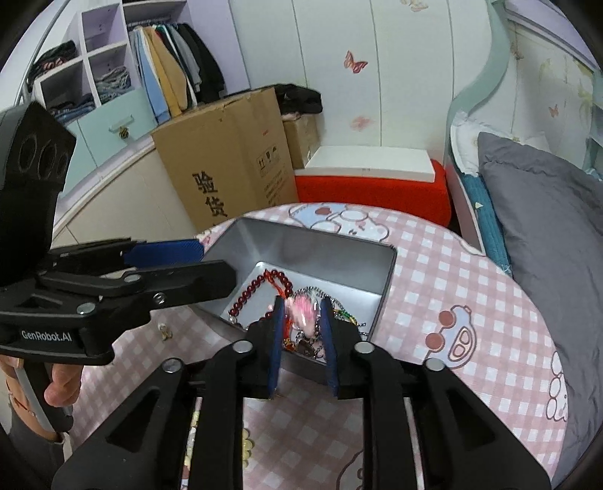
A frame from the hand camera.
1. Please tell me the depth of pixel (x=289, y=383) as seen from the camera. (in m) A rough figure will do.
The camera is 0.16 m from pixel (x=289, y=383).
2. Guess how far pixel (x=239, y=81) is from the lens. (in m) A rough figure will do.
It's roughly 1.06 m from the lens.
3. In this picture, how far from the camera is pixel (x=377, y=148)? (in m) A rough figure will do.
It's roughly 1.15 m from the lens.
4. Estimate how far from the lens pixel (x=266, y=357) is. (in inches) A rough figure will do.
About 3 in from the camera.
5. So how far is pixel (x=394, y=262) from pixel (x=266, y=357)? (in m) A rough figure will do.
~0.10 m
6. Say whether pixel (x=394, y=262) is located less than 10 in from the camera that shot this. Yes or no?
Yes.
